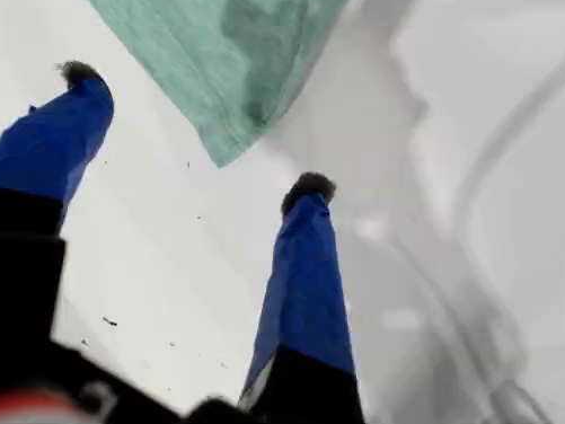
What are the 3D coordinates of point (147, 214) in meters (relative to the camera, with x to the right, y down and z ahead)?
(-0.069, 0.001, 0.282)

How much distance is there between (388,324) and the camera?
24.4 centimetres

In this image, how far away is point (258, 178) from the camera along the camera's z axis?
9.66 inches

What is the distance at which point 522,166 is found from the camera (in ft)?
0.649

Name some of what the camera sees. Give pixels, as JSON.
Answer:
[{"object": "t-shirt", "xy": [222, 20]}]

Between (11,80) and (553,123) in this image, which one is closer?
(553,123)

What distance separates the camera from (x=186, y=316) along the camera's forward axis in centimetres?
29.5

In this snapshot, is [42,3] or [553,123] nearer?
[553,123]

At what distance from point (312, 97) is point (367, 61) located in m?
0.026

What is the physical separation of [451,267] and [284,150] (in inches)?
3.30

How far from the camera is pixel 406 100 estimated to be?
207mm

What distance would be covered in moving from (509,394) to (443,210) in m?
0.085

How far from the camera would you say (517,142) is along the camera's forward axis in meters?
0.196

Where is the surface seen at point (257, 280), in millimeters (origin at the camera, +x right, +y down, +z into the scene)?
(-12, 33, 265)

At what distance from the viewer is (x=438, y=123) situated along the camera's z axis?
20.5 cm

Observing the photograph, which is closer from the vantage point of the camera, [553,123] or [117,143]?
[553,123]

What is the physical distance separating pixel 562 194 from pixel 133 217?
0.648 ft

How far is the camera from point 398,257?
23.0 centimetres
